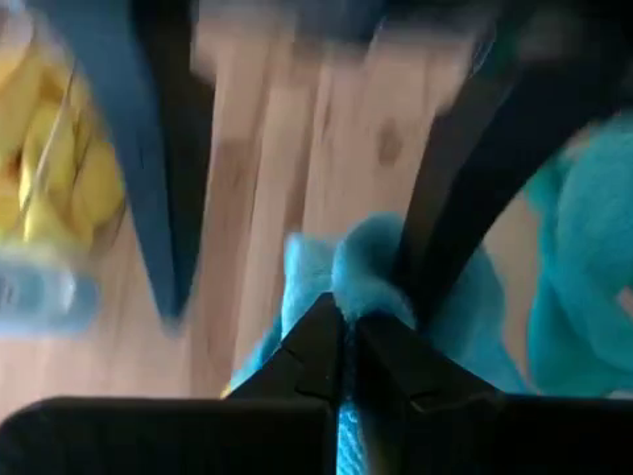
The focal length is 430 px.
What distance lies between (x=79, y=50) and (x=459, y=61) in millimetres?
330

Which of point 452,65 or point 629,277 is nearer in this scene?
point 629,277

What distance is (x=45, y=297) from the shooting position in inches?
12.58

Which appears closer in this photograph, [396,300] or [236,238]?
[396,300]

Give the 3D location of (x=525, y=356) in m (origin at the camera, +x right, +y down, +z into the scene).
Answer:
(0.142, 0.081, 0.291)

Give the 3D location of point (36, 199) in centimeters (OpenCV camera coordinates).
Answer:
(-21.9, -2.9, 32.7)

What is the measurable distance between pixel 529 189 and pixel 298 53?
8.99 inches

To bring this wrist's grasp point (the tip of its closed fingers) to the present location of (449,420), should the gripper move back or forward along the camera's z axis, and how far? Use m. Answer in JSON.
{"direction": "back", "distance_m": 0.061}

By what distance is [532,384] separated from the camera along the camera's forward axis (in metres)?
0.283

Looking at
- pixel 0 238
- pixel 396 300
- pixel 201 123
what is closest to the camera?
pixel 396 300

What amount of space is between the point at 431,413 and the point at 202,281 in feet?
1.063

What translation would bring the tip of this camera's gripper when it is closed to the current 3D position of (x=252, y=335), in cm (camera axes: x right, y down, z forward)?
(-5.9, 5.8, 22.8)

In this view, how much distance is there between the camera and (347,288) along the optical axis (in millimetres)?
98

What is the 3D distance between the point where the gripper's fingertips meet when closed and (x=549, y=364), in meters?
0.231

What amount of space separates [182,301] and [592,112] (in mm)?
99

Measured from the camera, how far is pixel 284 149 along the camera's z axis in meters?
0.368

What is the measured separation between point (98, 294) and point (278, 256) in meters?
0.171

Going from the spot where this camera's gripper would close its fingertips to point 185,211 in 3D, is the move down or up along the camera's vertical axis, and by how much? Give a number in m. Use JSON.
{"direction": "up", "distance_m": 0.026}

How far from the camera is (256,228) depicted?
358 mm

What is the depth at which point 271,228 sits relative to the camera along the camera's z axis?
35.4 cm

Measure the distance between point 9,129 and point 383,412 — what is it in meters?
0.352

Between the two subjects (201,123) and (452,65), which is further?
(452,65)

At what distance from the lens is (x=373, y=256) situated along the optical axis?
0.112 meters

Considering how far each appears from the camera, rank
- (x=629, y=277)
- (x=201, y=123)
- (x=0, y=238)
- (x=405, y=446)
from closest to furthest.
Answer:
(x=405, y=446) → (x=201, y=123) → (x=629, y=277) → (x=0, y=238)

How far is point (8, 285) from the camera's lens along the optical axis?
0.289m

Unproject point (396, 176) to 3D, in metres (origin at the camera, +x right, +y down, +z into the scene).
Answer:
(0.063, -0.049, 0.341)

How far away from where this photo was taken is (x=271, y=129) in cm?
37.5
